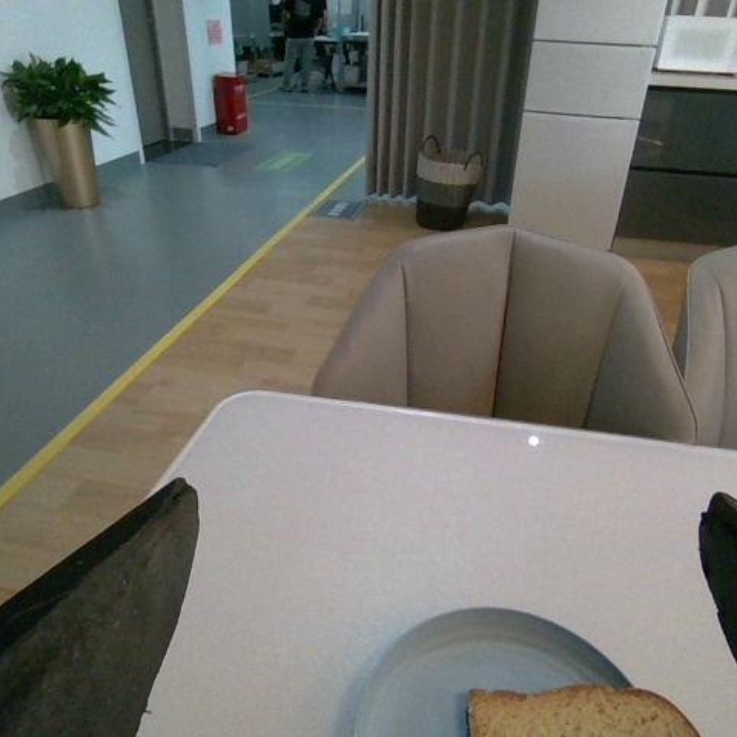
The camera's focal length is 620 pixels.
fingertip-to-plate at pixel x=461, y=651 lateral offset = 4.4 centimeters to the right
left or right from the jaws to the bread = right
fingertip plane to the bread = 13.6 centimeters
